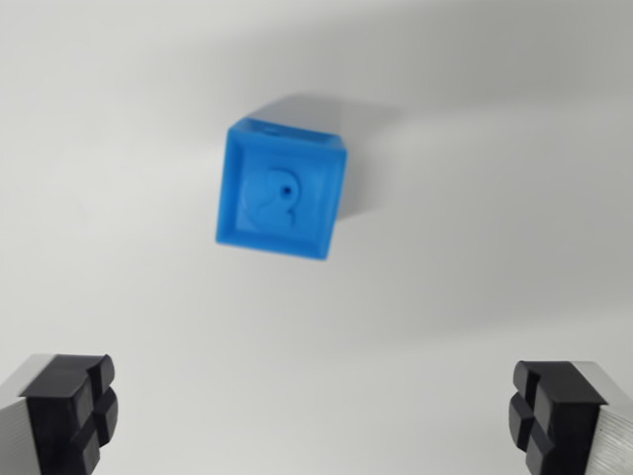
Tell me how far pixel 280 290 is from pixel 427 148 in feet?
0.38

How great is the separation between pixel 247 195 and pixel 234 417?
16.5 cm

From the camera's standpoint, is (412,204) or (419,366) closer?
(412,204)

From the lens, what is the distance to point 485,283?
0.30 meters

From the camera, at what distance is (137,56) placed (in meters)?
0.26

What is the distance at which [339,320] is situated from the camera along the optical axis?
30.3cm

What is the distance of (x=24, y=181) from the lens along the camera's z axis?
27.5 cm

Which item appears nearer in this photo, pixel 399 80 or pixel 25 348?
pixel 399 80

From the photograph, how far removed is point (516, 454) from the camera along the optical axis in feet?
1.09

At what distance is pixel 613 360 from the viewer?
31.2 centimetres

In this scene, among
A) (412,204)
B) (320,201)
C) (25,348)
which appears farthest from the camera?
(25,348)

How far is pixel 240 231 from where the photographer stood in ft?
0.77

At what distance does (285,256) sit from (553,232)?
15.4 cm

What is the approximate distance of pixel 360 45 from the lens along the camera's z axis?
256 mm

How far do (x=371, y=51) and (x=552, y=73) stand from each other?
0.310ft

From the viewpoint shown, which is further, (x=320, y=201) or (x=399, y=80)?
(x=399, y=80)

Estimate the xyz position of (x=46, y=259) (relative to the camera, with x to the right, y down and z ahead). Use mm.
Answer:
(-159, 12, 289)

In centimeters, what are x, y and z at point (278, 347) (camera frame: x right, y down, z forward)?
(-2.9, 6.7, 30.8)

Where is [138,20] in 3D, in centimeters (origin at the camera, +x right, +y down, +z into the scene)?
(-9.3, -10.9, 25.1)

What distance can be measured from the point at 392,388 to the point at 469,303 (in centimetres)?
7.3

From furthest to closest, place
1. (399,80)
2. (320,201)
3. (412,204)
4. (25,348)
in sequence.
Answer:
(25,348) → (412,204) → (399,80) → (320,201)

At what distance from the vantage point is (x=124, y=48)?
255 millimetres

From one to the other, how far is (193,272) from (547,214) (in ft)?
0.67
